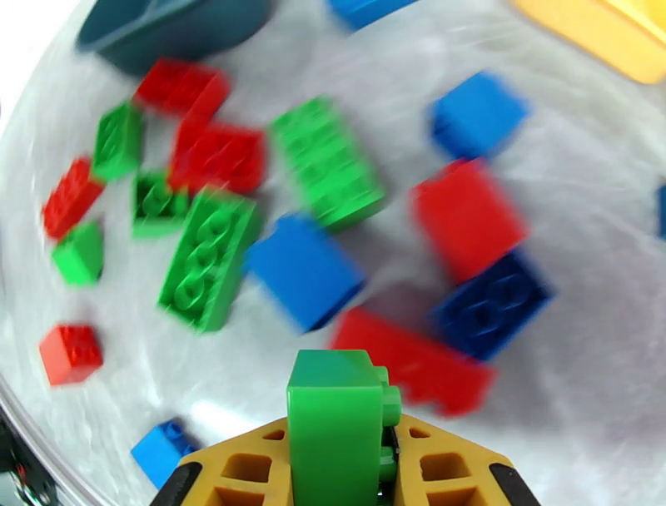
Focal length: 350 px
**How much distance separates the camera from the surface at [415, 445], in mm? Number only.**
71

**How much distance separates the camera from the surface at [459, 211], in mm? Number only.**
131

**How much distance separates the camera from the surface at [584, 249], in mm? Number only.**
147

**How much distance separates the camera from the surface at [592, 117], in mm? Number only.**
155

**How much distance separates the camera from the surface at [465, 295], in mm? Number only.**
138

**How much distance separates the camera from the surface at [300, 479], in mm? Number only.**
61

